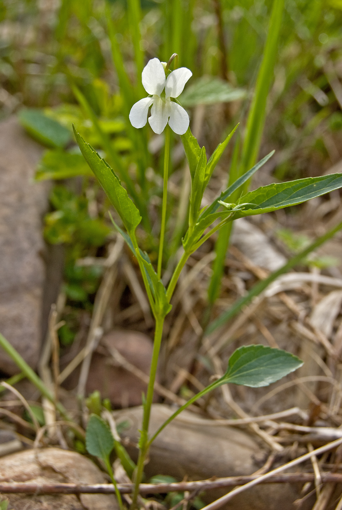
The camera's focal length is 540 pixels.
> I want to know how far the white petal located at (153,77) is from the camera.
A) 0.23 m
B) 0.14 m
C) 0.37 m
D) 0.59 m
B)
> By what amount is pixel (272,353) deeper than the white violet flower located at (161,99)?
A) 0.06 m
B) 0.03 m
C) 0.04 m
B)
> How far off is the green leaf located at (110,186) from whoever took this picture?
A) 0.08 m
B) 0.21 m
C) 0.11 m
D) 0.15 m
D)
